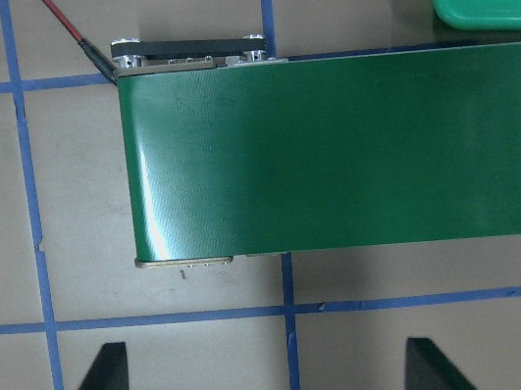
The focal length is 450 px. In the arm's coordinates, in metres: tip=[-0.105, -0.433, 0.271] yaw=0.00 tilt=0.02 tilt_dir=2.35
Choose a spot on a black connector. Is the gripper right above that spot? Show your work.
Black connector: pixel (101, 62)
Where the gripper would land: (248, 232)
Error right in the picture ~ -0.130 m
Error up in the picture ~ 0.148 m
Picture right, in the arm's axes = (cos(yaw), sin(yaw)) = (cos(0.00), sin(0.00)) = (1.000, 0.000)
Picture up, in the arm's axes = (-sin(yaw), cos(yaw)) = (0.000, 1.000)
Move = error right * picture right + error up * picture up = -0.130 * (1.000, 0.000) + 0.148 * (0.000, 1.000) = (-0.130, 0.148) m
New position = tip + move = (-0.105, -0.433) + (-0.130, 0.148) = (-0.235, -0.285) m
Length of the move = sqrt((-0.130)**2 + 0.148**2) = 0.197 m
Lined up (within 0.02 m)? 0.197 >= 0.02, so no
